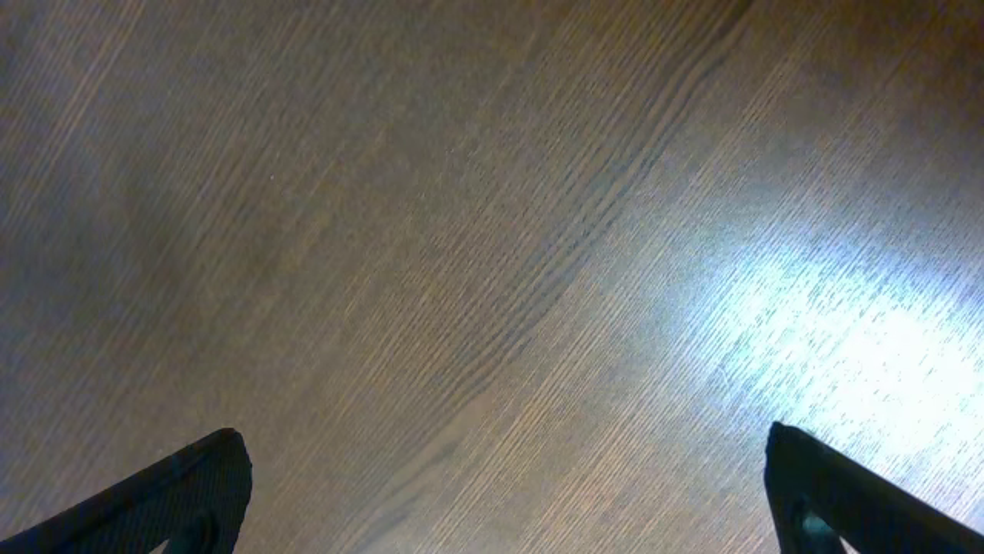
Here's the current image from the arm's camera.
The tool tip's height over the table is 192 millimeters.
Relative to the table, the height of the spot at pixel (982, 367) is 0 millimeters.
